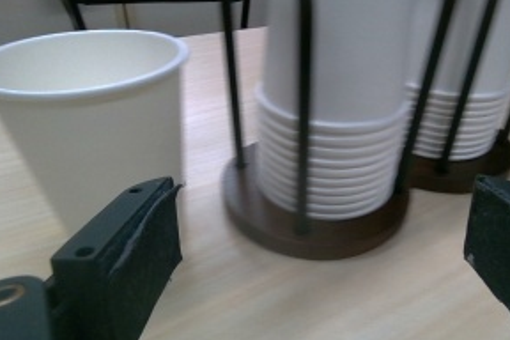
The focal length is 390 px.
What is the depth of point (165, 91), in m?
0.145
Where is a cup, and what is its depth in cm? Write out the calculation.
Position in the image: (119, 142)
Opposite edges: (18, 147), (180, 70)
Apparent size = √((180 - 18)² + (147 - 70)²) = 179 px
True size ≈ 6.5 cm
Depth = focal length · true size / apparent size = 390 · 6.5 / 179 = 14.2 cm
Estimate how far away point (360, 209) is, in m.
0.194
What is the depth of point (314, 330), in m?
0.155
